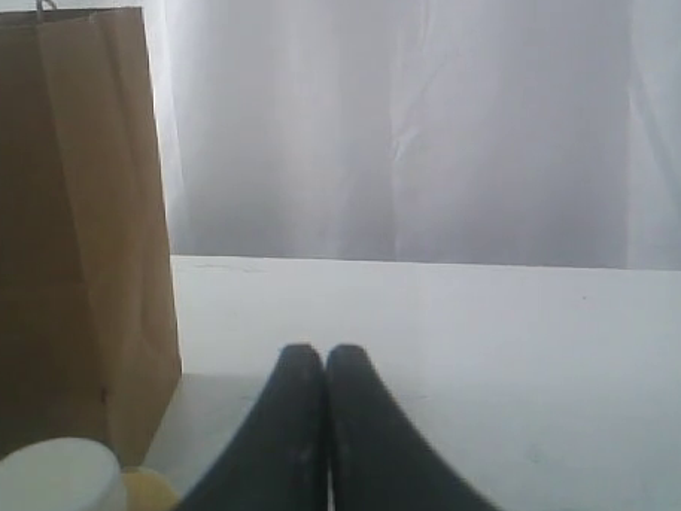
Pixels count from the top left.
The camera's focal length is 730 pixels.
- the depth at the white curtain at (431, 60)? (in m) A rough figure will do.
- Close to 0.76 m.
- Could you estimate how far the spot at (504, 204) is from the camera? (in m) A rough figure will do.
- About 0.82 m.
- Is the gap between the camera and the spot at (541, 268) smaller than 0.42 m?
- no
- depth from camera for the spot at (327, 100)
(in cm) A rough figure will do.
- Depth: 79 cm.
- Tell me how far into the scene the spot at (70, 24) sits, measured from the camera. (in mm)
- Maybe 339 mm.
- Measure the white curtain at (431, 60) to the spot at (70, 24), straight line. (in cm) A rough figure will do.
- About 49 cm apart.
